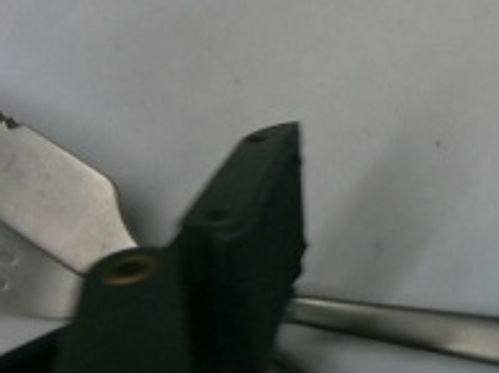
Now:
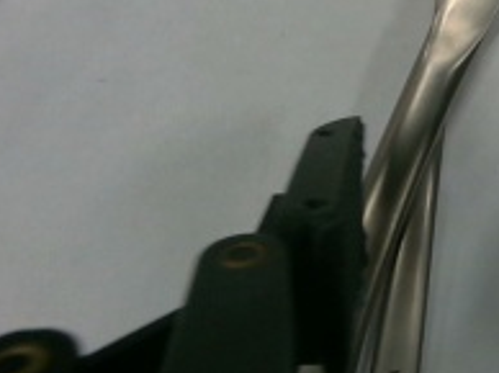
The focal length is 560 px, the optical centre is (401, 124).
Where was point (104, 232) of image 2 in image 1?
out of view
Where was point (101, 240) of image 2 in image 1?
out of view
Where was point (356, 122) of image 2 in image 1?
on the gripper
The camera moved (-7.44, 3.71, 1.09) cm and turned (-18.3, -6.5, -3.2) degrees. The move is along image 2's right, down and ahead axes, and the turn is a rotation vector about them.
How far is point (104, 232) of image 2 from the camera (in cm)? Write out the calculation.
In image 1: out of view, so can't triangulate
Estimated depth ≈ 13.2 cm
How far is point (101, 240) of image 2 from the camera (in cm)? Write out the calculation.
In image 1: out of view, so can't triangulate
Estimated depth ≈ 13.2 cm
